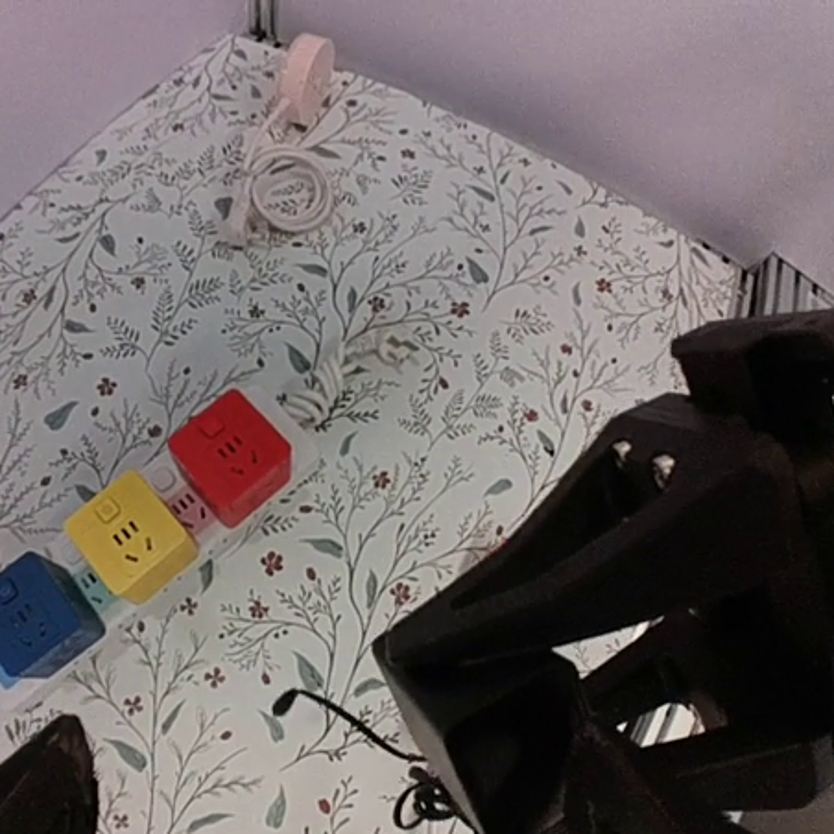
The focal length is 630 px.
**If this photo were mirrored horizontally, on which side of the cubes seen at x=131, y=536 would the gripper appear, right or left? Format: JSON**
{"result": "left"}

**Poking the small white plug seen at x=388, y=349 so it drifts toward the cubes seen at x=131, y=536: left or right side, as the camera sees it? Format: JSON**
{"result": "right"}

